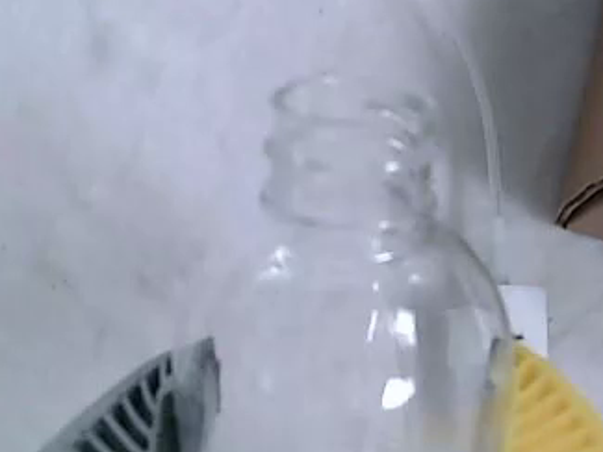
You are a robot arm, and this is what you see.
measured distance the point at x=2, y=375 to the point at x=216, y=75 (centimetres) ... 9.4
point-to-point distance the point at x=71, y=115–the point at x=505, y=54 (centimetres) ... 11.7
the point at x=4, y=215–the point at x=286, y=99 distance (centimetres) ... 7.9
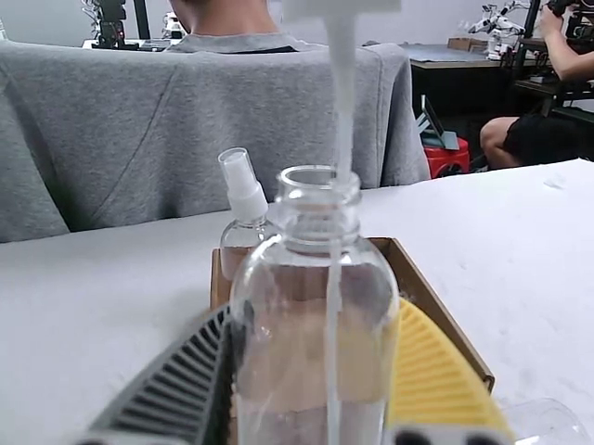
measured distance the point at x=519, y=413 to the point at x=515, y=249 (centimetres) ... 21.7
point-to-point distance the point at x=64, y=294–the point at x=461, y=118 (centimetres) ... 192.0
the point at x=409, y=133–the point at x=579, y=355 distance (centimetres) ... 31.4
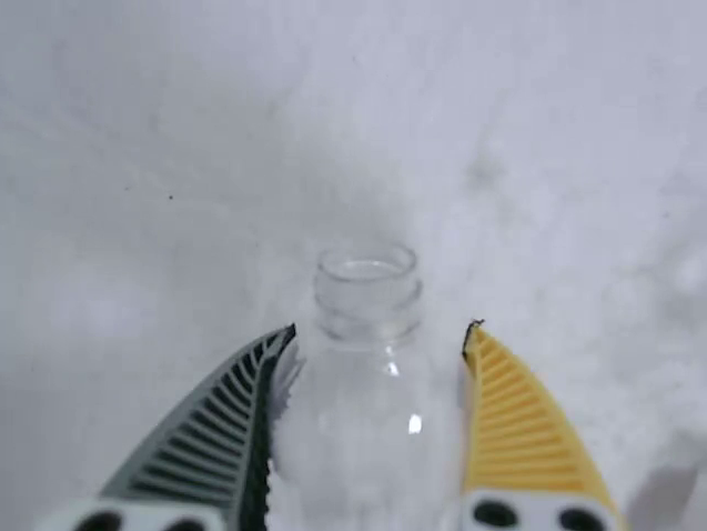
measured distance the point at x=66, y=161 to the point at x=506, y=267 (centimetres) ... 13.1
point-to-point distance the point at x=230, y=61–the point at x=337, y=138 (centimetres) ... 3.7
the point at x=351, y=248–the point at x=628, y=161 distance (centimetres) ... 8.7
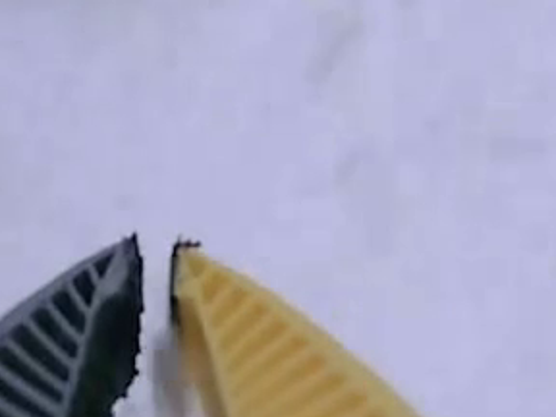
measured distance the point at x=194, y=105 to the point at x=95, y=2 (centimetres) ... 2.7
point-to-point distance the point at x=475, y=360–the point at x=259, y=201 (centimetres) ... 6.3
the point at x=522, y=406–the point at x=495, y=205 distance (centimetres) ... 5.3
